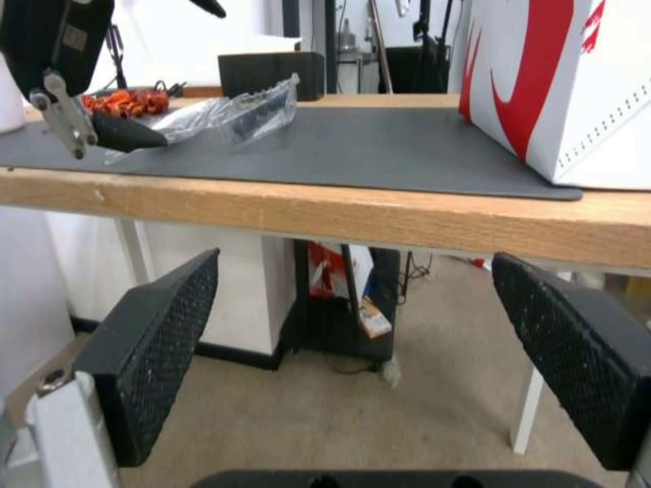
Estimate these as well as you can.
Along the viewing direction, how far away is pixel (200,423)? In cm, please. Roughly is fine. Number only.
107
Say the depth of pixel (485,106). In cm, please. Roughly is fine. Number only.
35
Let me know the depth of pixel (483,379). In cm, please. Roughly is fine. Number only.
115
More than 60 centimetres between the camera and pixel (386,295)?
Yes
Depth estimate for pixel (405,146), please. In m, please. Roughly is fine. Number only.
0.33
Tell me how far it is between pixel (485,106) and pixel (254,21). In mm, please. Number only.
766
